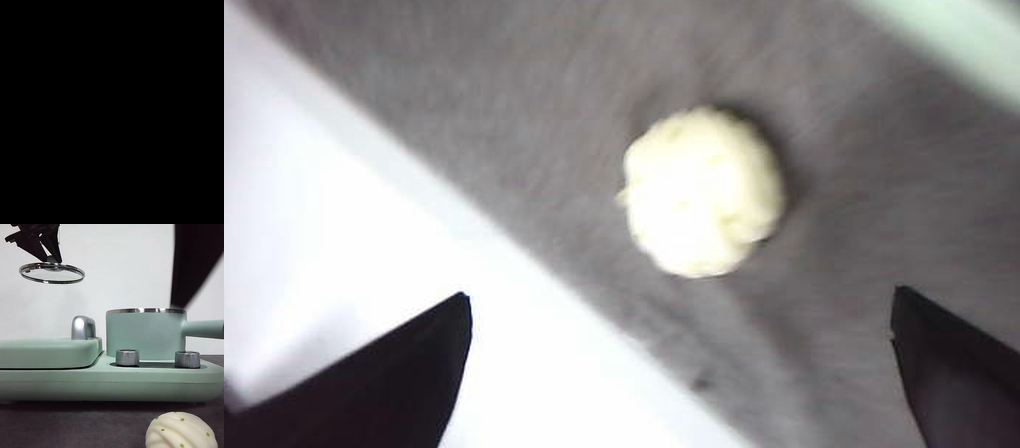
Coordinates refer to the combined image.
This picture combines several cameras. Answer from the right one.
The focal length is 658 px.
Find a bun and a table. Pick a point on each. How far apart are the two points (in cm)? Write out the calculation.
Bun: at (700, 191), depth ≈ 20.9 cm
Table: at (497, 24), depth ≈ 25.6 cm
Difference in the image plane ≈ 9.9 cm
Depth difference = 25.6 - 20.9 = 4.7 cm
Total distance = √(difference in the image plane² + depth difference²) = √(9.9² + 4.7²) = 11.0 cm
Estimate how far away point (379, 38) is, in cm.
26.2
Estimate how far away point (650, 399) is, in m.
0.243
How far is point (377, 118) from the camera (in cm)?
26.2
